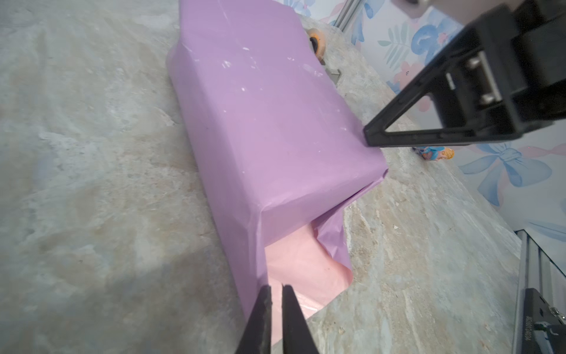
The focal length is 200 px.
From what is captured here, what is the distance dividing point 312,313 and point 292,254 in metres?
0.044

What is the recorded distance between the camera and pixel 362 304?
0.608ft

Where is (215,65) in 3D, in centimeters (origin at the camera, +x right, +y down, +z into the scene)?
(-4.3, -7.4, 13.5)

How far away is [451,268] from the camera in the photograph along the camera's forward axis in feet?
0.906

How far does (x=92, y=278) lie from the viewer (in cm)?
11.6

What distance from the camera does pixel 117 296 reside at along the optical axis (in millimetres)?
117

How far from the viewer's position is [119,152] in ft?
0.517

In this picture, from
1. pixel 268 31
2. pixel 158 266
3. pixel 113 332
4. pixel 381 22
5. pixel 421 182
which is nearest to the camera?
pixel 113 332

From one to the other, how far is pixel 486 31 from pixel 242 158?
0.490 ft

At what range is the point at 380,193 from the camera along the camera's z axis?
0.289 m

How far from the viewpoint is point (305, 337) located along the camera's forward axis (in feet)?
0.208

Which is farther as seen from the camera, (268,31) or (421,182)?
(421,182)

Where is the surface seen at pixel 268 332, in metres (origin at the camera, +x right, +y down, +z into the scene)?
(-0.003, 0.048, 0.068)

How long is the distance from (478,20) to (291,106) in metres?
0.113

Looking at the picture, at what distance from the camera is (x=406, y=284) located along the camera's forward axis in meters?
0.224

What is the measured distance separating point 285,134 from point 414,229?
0.258 metres

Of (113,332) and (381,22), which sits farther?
(381,22)

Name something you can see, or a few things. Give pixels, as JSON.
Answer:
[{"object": "black block", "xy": [529, 329]}]
